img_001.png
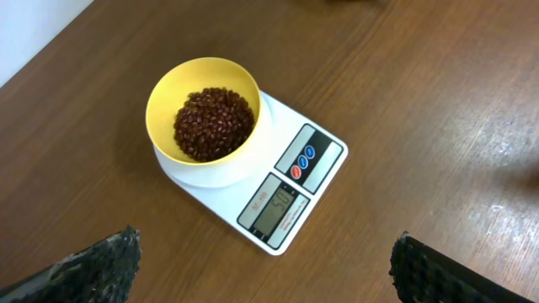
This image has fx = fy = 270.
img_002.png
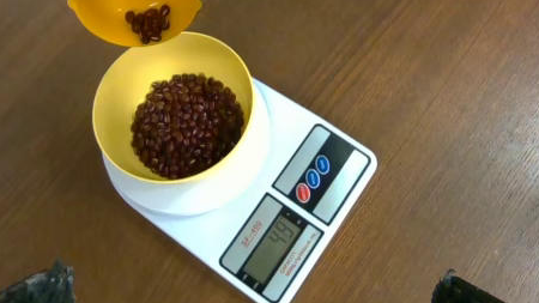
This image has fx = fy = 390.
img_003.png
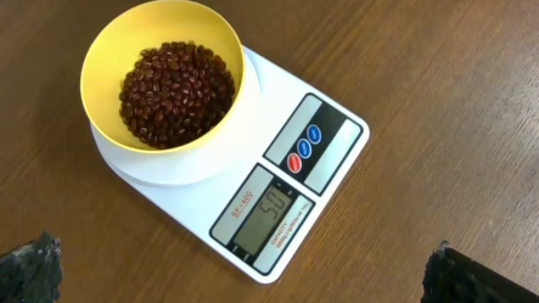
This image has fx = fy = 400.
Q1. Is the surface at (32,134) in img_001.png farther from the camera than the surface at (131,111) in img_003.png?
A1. yes

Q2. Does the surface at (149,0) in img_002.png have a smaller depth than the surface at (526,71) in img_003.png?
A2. yes

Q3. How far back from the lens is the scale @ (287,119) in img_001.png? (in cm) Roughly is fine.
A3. 33

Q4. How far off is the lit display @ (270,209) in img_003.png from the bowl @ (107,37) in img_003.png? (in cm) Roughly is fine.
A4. 18

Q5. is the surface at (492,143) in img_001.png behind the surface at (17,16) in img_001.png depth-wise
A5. no

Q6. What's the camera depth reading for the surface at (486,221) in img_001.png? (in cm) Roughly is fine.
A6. 30

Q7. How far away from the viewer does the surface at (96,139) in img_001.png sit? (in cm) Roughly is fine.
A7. 37

